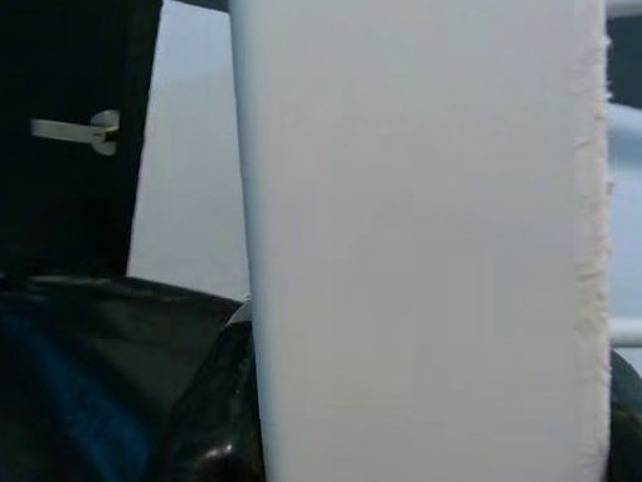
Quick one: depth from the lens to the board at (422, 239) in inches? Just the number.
2.3
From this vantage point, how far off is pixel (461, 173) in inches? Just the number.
2.2
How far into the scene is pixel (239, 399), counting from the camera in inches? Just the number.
2.5
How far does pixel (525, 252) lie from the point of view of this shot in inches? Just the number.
2.3
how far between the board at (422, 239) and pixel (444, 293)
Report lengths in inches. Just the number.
0.3
